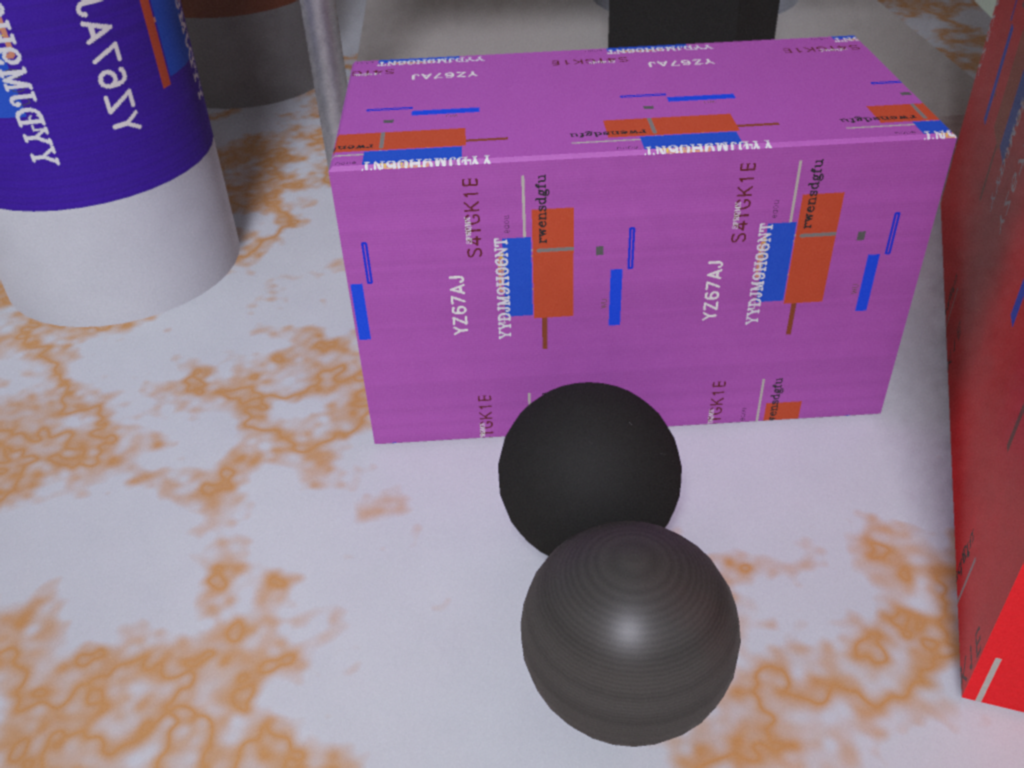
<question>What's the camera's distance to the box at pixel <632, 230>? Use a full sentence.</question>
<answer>The camera sees the box at pixel <632, 230> at a depth of 20.8 centimeters.</answer>
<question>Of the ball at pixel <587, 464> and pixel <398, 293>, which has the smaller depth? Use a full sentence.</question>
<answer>When the ball at pixel <587, 464> and pixel <398, 293> are compared by distance to the camera, the closer is the ball at pixel <587, 464>.</answer>
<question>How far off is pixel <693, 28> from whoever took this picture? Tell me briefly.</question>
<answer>The camera's distance to pixel <693, 28> comes out to 38.2 centimeters.</answer>
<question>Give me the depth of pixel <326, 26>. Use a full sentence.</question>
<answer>In this image, the depth of pixel <326, 26> is roughly 32.2 centimeters.</answer>
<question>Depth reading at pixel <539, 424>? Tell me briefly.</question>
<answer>The depth of pixel <539, 424> is 19.3 centimeters.</answer>
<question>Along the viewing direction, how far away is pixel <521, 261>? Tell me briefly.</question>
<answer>Pixel <521, 261> appears at a camera distance of 21.2 centimeters.</answer>
